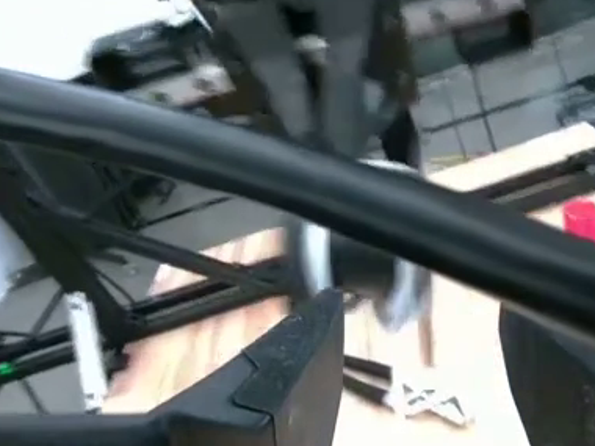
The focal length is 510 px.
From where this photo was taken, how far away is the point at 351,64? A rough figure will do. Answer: 17 cm.
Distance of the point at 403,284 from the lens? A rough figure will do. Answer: 12 cm.
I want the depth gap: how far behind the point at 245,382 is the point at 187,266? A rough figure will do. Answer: 64 cm.
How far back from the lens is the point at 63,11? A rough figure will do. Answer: 263 cm.
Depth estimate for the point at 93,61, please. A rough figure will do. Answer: 23 cm.
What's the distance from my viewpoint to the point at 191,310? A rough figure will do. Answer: 76 cm.
